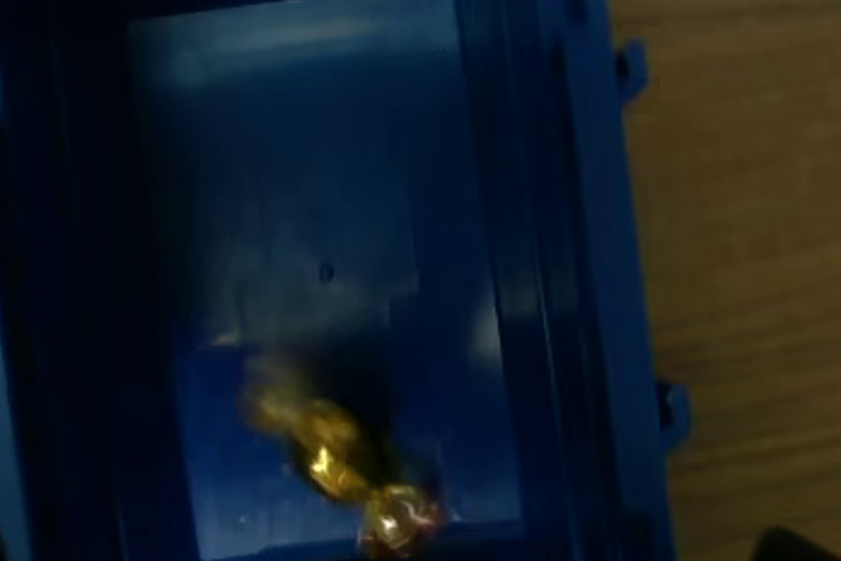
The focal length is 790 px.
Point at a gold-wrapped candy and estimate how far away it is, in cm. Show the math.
Pixel: (349, 463)
Opposite edges: (259, 366), (421, 546)
Size in the image = √((421 - 259)² + (546 - 366)²) = 242 px
Physical size ≈ 5.9 cm
Distance = focal length × physical size / size in the image = 790 × 5.9 / 242 = 19.3 cm
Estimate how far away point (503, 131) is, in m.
0.16
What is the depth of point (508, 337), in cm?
18.3
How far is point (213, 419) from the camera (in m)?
0.19
